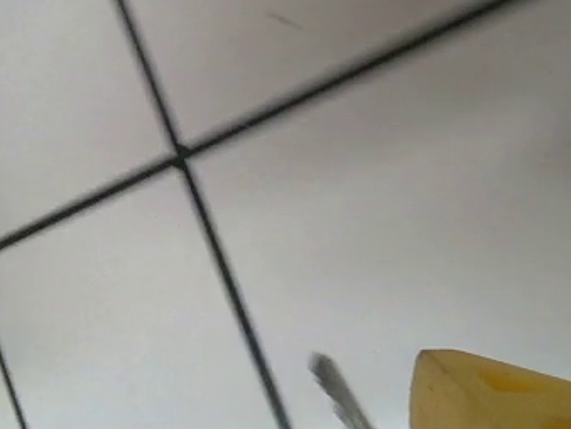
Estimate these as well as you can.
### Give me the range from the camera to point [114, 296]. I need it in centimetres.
That's 19.0 centimetres.

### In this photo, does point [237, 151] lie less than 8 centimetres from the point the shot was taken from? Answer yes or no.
no

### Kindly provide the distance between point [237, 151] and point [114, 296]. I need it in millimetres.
Around 61 millimetres, point to point.

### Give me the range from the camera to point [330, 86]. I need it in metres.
Approximately 0.149 metres.

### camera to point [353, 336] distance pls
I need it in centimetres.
I'd say 15.8 centimetres.

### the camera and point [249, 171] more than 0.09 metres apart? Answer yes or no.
yes

